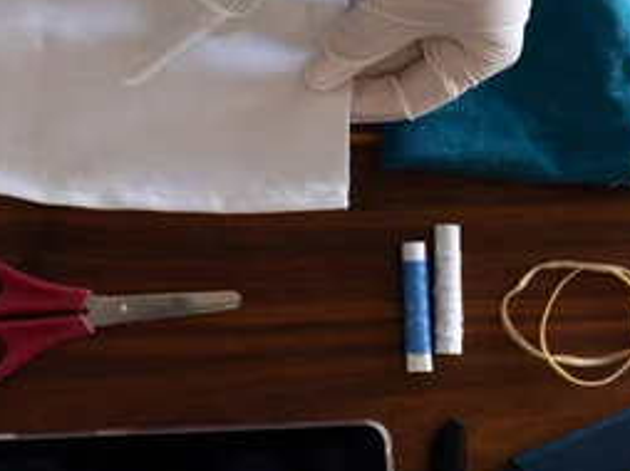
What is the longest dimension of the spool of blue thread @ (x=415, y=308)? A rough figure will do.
6 cm

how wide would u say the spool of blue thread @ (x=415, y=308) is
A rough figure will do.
1 cm

